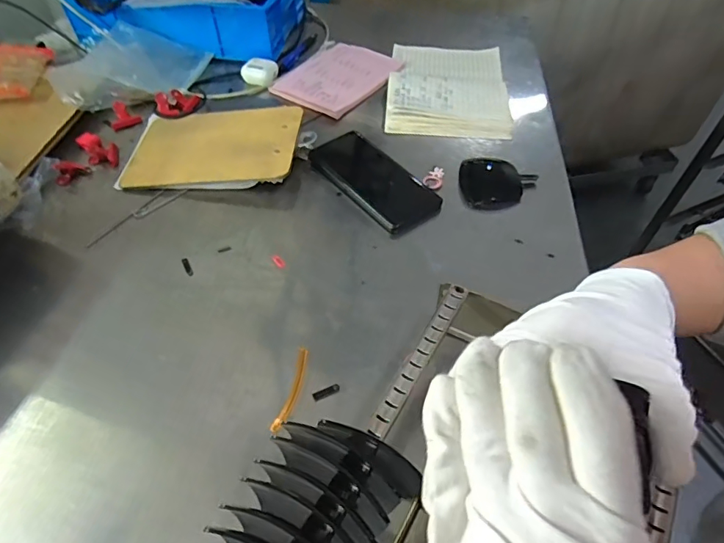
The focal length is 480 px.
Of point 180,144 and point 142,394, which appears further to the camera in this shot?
point 180,144

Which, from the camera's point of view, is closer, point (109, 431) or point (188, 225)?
point (109, 431)

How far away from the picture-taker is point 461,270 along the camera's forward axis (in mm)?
496

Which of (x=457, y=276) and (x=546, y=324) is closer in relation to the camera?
(x=546, y=324)

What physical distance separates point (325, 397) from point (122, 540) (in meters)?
0.17

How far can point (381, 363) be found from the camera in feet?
1.39

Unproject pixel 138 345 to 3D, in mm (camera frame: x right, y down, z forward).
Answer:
(-204, 68, 435)

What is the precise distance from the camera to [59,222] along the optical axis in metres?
0.55

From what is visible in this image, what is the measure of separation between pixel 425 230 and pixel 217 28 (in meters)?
0.47

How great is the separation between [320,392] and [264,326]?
0.09m

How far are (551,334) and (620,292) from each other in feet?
0.18

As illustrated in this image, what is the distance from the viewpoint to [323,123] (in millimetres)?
643

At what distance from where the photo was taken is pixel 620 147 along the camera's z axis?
165.0cm

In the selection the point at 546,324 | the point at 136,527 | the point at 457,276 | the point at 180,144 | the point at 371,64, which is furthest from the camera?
the point at 371,64

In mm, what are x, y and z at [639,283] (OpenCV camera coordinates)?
(149, 6, 255)

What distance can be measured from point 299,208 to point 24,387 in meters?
0.32

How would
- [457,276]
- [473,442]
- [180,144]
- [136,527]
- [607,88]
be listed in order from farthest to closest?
1. [607,88]
2. [180,144]
3. [457,276]
4. [136,527]
5. [473,442]

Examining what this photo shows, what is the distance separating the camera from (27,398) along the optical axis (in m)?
0.40

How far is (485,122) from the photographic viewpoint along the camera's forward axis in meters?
0.65

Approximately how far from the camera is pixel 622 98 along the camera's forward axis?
1.52 m

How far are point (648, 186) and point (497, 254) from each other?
1.57m

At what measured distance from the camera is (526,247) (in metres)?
0.51

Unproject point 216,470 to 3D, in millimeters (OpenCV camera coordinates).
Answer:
(-111, 151, 362)
